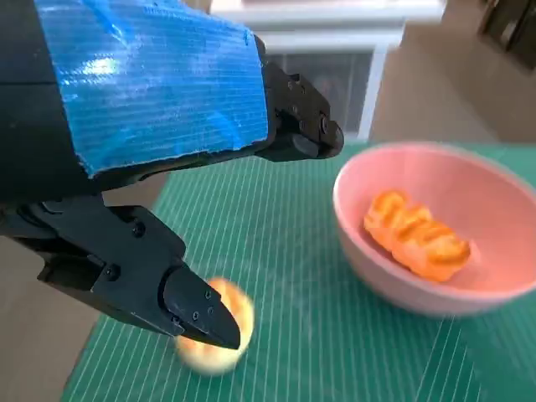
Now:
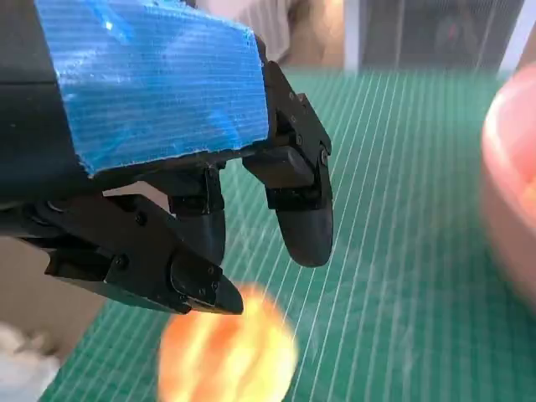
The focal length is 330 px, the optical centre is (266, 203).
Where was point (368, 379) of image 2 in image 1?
[288, 346]
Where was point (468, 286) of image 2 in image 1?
[339, 282]
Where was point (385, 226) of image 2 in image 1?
[289, 251]
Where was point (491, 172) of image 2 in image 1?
[336, 220]
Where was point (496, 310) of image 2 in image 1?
[354, 293]
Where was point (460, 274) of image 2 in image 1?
[334, 276]
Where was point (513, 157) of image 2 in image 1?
[353, 204]
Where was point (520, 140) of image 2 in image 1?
[355, 195]
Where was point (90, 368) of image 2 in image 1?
[92, 383]
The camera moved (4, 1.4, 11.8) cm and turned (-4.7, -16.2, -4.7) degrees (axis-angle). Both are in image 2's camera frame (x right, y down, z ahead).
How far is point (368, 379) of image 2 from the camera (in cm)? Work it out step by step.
Match in image 1: (288, 346)
Lens distortion: small
Corrected for the turn = (288, 346) rotated by (4.7, 16.2, 4.7) degrees = (372, 327)
Parallax in y = 327 - 379 = -52 px
Pixels from centre = 327 - 203 = 124 px
Depth = (focal length * move down - pixels from centre * move ahead) / parallax = (330 * 1.4 - 124 * 11.8) / (-52) = (462 - 1463.2) / (-52) = -1001.2 / (-52) = 19.3 cm
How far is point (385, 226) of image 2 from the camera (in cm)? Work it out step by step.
Match in image 1: (289, 251)
Lens distortion: small
Corrected for the turn = (289, 251) rotated by (4.7, 16.2, 4.7) degrees = (383, 231)
Parallax in y = 231 - 226 = 5 px, too small to triangulate
Depth by eye ≈ 25.5 cm
